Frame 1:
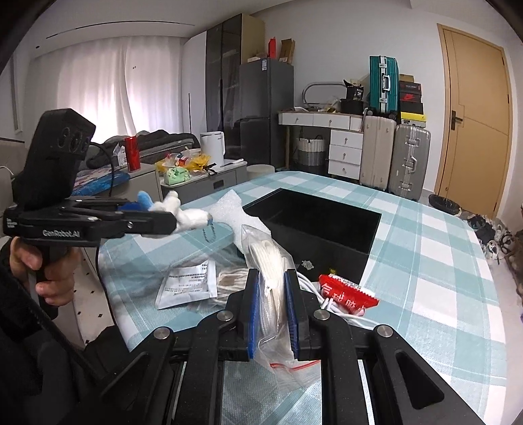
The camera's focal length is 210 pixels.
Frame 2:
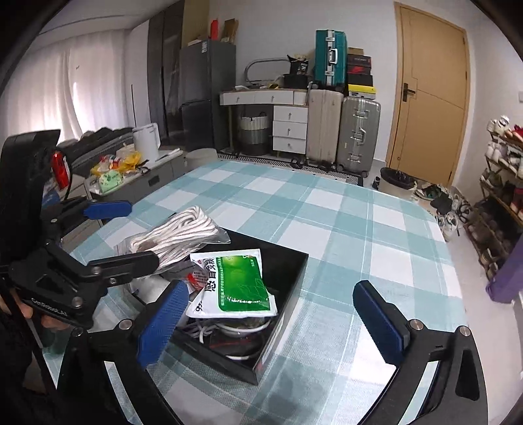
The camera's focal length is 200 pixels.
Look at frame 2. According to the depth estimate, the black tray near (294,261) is 7.7 in from the camera.
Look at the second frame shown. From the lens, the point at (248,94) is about 66.1 in away.
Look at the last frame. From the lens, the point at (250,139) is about 77.2 in away.
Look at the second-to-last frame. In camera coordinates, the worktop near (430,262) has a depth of 10.2 in.
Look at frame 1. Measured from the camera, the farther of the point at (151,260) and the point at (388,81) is the point at (388,81).
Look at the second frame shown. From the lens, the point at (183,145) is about 92.6 in away.
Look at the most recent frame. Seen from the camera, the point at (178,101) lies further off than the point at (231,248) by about 69.3 in.
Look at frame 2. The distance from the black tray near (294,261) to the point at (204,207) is 10.3 in.
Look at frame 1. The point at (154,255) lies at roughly 11.8 in from the camera.
